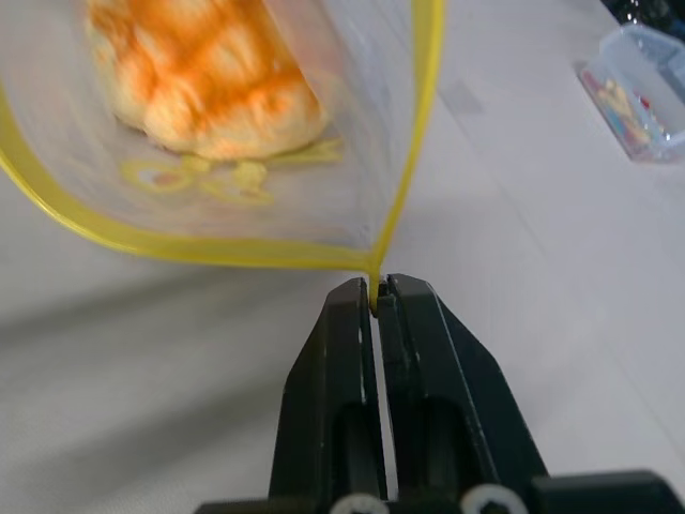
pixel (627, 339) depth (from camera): 19.6 cm
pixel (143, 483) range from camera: 9.2 cm
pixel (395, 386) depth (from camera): 6.7 cm
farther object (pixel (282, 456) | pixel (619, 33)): pixel (619, 33)
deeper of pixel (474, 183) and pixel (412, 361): pixel (474, 183)
